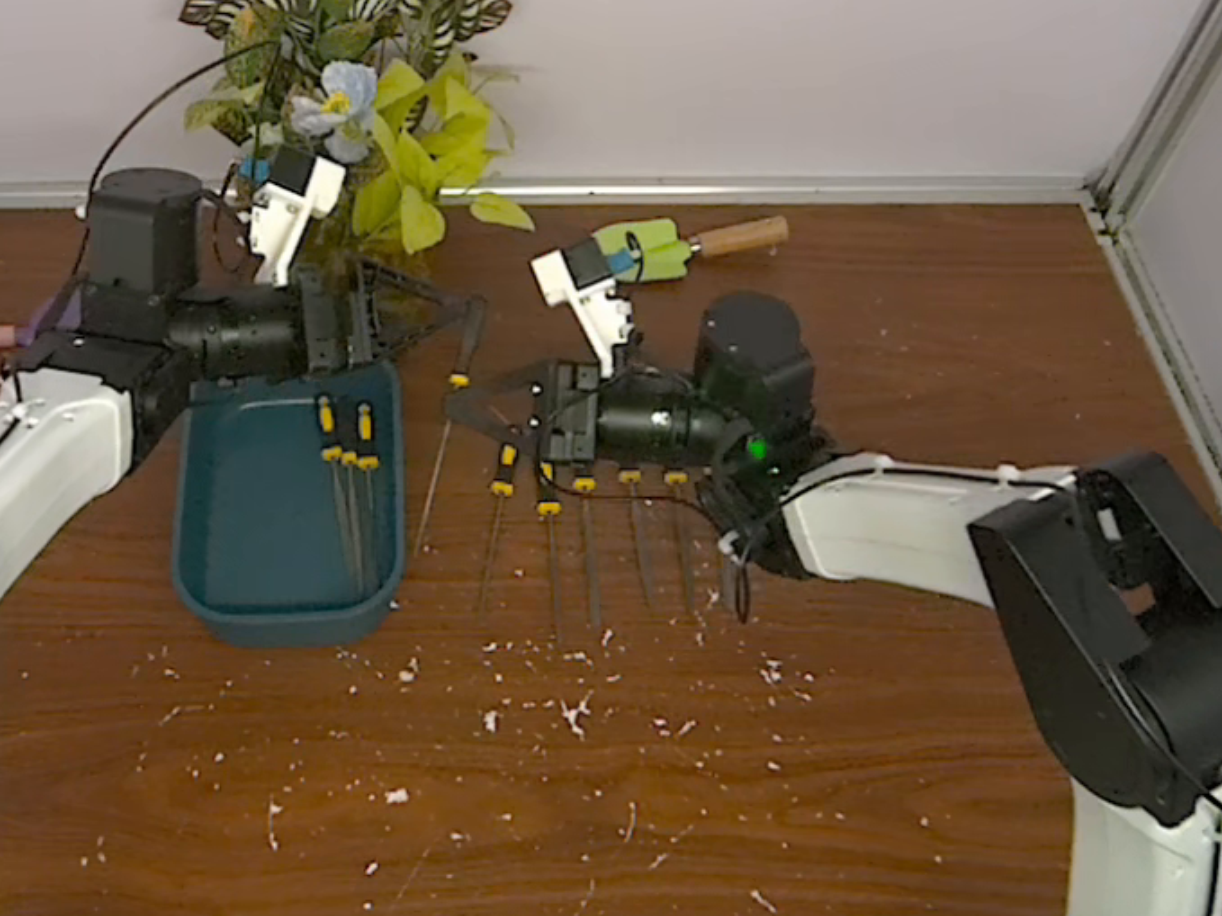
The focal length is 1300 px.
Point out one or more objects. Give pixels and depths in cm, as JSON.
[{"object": "teal plastic storage box", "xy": [279, 549], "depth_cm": 99.8}]
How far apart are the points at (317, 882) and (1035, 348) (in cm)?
74.6
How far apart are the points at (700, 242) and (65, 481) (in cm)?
71.7
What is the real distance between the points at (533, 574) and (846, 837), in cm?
27.6
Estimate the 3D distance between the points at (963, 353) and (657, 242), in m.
0.28
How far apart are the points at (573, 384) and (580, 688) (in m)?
0.24
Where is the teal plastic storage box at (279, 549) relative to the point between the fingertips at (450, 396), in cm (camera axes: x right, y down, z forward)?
-12.8, 12.6, 14.1
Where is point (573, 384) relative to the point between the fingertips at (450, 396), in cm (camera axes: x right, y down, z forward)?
7.7, -1.0, -3.0
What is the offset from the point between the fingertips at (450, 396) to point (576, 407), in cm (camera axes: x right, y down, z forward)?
7.6, 0.3, -5.8
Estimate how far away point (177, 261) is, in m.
0.74
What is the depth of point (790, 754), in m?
0.90
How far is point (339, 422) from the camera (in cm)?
105.8
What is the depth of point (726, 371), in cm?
75.9
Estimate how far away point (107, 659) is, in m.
0.95
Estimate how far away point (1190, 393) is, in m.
1.16
